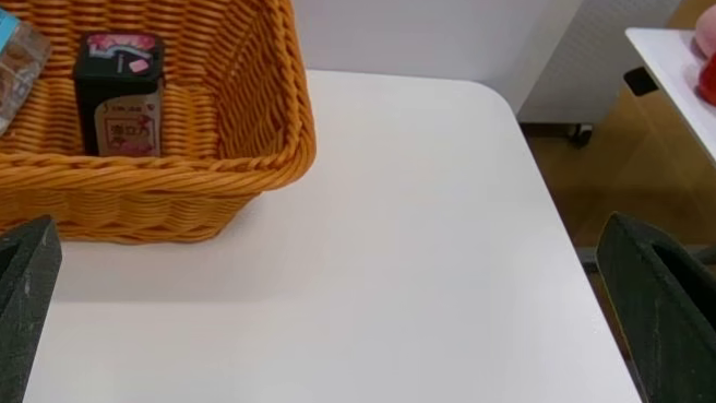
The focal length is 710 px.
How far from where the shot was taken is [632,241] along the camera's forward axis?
0.123 meters

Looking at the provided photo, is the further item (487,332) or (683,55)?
(683,55)

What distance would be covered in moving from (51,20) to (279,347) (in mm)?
256

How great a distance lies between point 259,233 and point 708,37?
3.447 feet

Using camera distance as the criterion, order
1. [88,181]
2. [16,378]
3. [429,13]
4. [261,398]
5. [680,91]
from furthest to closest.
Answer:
[680,91] > [429,13] > [261,398] > [88,181] > [16,378]

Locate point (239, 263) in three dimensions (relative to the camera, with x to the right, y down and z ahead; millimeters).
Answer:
(-70, 37, 413)

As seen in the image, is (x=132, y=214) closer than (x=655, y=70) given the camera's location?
Yes

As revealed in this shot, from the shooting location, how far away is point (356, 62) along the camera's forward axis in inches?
22.29

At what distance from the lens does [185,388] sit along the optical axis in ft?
1.133

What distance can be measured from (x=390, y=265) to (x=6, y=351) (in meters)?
0.356

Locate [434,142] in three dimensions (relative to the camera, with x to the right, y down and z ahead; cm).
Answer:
(5.4, -4.2, 54.2)

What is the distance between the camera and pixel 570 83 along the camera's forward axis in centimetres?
168.7

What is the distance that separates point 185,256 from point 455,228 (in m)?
0.182

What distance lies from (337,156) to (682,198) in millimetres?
1640

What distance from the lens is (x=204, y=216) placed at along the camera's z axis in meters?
0.382

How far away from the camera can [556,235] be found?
50.6 centimetres

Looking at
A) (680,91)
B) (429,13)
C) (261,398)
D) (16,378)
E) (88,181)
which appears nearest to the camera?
(16,378)

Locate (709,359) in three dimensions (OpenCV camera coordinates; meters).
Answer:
(0.046, 0.021, 0.098)

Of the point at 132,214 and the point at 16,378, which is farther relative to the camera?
the point at 132,214

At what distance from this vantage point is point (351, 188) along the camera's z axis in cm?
48.5

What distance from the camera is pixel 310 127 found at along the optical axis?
371mm

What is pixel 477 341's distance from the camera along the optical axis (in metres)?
0.421

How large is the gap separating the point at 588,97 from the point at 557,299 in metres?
1.368
